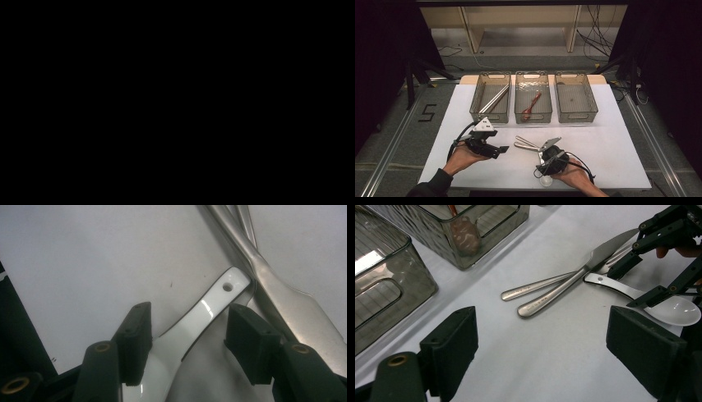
distance the steel fork seen at (539, 286) to the steel knife seen at (577, 276) - 53 millimetres
nearer to lens (pixel (509, 342) / the steel knife seen at (577, 276)) - pixel (509, 342)
camera-to-steel fork seen at (539, 286) distance - 231 millimetres
sensor-to-pixel (431, 279) distance - 199 millimetres
farther object (pixel (433, 349) | pixel (509, 258)) - pixel (509, 258)
sensor-to-pixel (691, 229) distance - 175 millimetres
